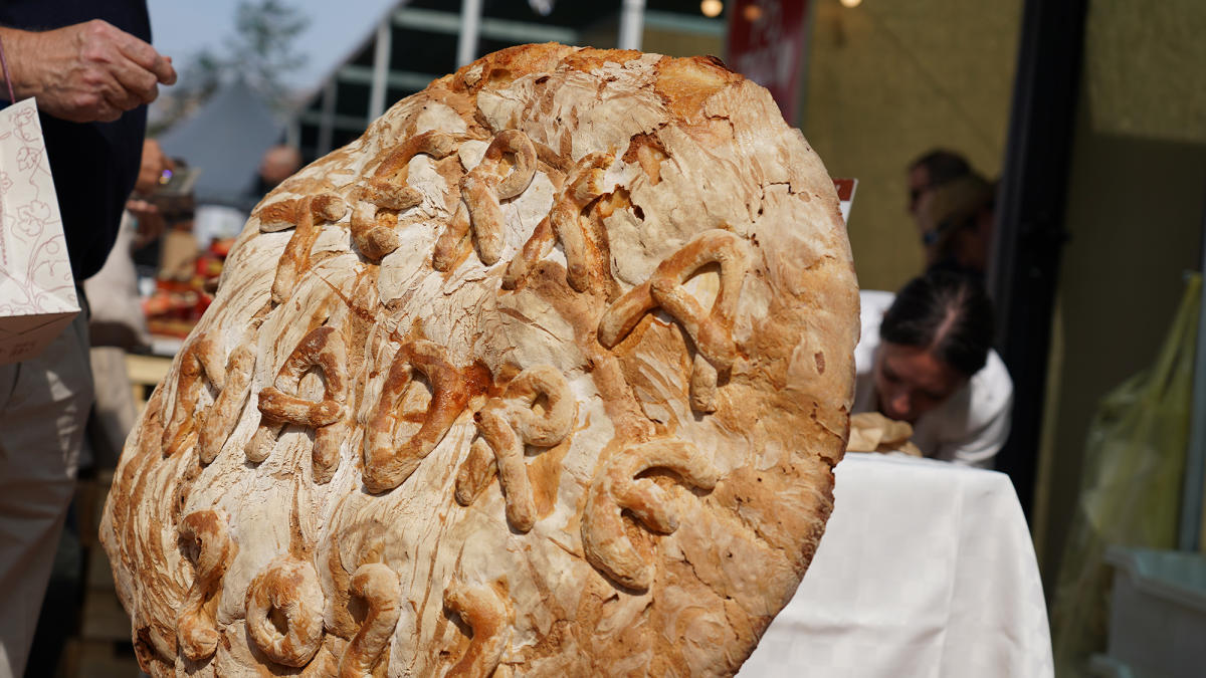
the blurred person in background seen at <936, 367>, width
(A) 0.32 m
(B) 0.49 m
(B) 0.49 m
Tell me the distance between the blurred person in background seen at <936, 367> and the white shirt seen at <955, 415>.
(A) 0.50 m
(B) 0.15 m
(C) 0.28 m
(C) 0.28 m
